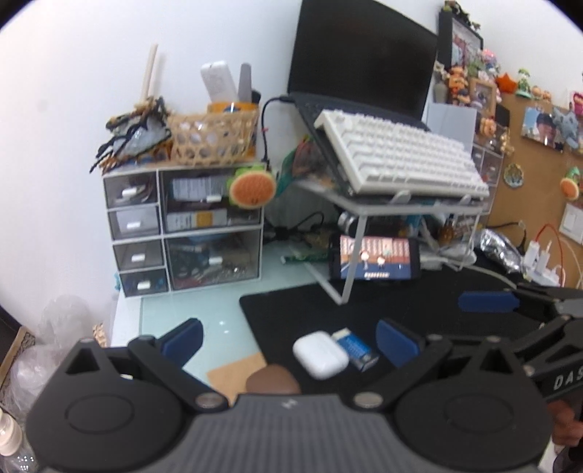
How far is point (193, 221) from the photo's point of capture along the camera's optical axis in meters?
0.34

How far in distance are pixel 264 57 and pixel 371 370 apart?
1.715 ft

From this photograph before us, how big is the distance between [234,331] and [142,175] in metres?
0.23

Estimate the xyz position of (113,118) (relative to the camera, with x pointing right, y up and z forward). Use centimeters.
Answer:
(-26.4, 20.8, 30.0)

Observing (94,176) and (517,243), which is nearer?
(94,176)

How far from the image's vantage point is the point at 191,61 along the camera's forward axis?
350 millimetres

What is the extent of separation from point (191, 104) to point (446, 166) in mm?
442

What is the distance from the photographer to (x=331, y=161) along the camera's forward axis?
0.32 metres

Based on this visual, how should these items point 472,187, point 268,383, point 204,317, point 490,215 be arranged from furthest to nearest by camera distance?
point 490,215 > point 472,187 > point 204,317 > point 268,383

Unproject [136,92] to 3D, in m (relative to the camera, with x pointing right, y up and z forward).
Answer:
(-0.258, 0.276, 0.336)

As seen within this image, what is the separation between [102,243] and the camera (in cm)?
42.7

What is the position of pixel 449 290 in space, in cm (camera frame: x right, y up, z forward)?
(29.3, -6.2, 42.8)

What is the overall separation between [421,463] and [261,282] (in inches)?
15.50

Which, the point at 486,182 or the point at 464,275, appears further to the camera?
the point at 486,182

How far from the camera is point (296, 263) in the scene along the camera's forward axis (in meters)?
0.48

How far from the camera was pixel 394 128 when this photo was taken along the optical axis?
0.36 m

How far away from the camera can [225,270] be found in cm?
39.8

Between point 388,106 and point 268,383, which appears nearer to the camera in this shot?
point 268,383

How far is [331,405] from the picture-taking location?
5.6 cm

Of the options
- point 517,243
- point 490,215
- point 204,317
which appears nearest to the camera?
point 204,317

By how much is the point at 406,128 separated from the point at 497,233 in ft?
1.40

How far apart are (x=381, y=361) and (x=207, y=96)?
18.85 inches

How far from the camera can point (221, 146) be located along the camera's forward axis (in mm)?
286
